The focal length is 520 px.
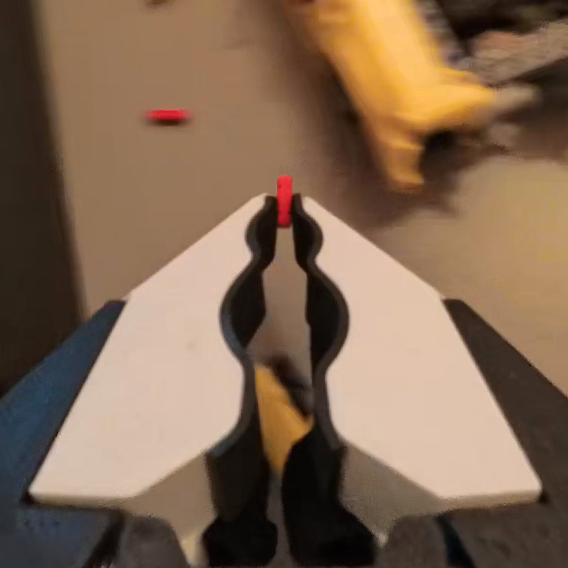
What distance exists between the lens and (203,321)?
91 millimetres

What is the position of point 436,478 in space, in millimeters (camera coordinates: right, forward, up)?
(19, 67, -24)

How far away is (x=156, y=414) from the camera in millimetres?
75

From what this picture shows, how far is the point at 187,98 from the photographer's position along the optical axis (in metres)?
0.212

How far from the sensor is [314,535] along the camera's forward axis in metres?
0.168

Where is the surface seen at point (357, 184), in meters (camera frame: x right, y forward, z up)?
(0.028, 0.194, 0.039)

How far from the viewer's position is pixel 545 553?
0.195ft

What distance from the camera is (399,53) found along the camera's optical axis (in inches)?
5.97

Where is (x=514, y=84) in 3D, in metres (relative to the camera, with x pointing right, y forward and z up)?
(0.071, 0.155, 0.062)

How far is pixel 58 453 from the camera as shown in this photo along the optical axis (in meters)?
0.071

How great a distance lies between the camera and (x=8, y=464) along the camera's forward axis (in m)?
0.070

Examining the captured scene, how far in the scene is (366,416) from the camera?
0.075m
